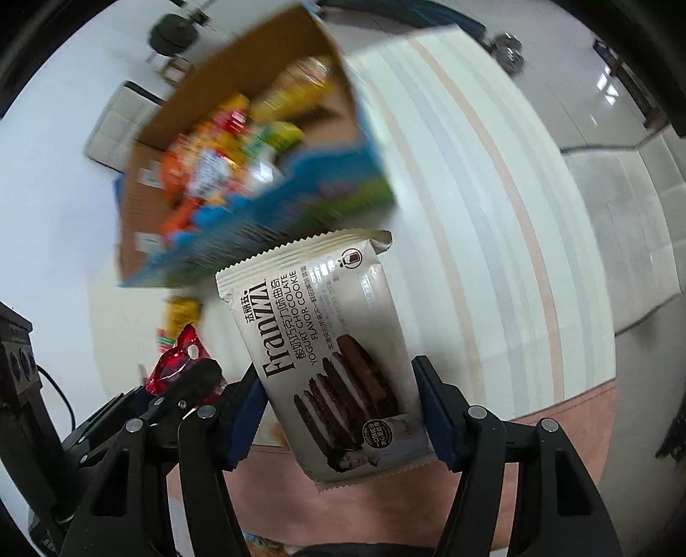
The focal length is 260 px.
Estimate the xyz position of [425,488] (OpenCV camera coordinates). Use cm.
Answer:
(9.2, 21.5, 21.9)

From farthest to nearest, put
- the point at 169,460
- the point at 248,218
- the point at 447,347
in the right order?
the point at 447,347, the point at 248,218, the point at 169,460

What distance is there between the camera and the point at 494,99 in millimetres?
185

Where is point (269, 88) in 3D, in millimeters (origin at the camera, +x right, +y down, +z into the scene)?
(-99, -281, 277)

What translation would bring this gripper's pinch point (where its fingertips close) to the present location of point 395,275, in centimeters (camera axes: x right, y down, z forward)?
(4.7, -5.1, 10.2)

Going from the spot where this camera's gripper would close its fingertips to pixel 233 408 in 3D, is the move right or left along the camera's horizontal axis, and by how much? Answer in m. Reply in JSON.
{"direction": "left", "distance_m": 0.035}

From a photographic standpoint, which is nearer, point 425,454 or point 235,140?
point 425,454

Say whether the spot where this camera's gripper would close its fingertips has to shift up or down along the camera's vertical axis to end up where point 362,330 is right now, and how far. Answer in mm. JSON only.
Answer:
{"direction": "up", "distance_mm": 23}

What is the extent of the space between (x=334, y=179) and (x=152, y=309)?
413mm

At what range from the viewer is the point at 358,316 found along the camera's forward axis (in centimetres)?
8.9

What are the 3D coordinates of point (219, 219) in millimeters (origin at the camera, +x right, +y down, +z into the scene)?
(-84, -50, 165)

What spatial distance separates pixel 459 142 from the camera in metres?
0.20

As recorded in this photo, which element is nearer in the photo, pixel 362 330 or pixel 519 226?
pixel 362 330

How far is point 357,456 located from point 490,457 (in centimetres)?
5.5

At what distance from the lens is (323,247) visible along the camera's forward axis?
9.4cm

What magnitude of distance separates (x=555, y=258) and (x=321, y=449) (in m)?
0.23

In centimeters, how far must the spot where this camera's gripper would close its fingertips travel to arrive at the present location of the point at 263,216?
12.2

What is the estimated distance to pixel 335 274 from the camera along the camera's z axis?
0.294 ft

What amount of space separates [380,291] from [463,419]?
5.1 centimetres

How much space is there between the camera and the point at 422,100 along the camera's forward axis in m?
0.21

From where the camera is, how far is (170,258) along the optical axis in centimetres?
20.3

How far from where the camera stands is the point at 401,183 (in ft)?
0.75

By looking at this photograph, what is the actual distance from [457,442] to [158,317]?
46.6 centimetres

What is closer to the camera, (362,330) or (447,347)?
(362,330)

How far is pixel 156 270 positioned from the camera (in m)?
0.22

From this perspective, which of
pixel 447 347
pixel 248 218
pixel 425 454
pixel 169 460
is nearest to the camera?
pixel 169 460

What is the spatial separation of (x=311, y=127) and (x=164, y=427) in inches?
11.60
